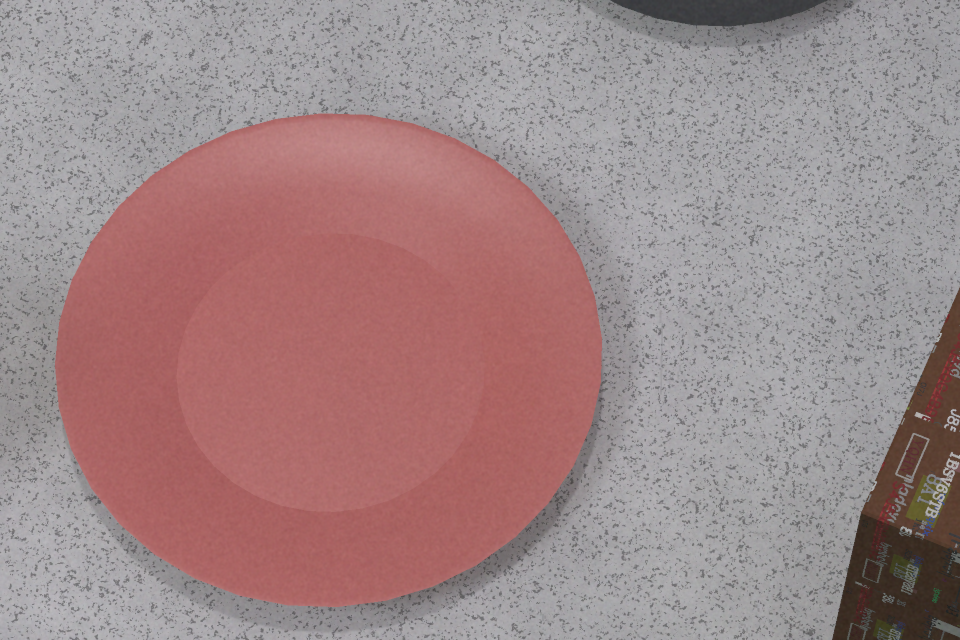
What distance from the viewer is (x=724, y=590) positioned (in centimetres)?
123.0

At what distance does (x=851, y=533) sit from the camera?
48.77 inches

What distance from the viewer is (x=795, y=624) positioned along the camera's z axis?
1.224 metres

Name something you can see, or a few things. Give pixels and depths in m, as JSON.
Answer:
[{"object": "plate", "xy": [328, 360], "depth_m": 1.266}]

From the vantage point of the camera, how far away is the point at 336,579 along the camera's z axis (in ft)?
3.988

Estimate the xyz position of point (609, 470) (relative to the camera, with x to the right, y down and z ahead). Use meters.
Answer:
(0.046, 0.054, 1.250)

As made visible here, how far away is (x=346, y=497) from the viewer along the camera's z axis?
4.075ft

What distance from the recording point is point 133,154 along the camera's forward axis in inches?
51.52

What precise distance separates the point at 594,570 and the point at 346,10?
24.7 centimetres

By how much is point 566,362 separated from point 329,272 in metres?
0.097

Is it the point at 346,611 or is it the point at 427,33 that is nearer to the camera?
the point at 346,611

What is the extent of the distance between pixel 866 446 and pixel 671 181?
0.127m

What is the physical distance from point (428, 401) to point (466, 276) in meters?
0.051

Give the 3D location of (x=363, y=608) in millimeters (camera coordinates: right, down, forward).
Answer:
(-41, 101, 1228)

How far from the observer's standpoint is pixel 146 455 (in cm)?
124.2

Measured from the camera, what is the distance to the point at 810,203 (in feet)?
4.256
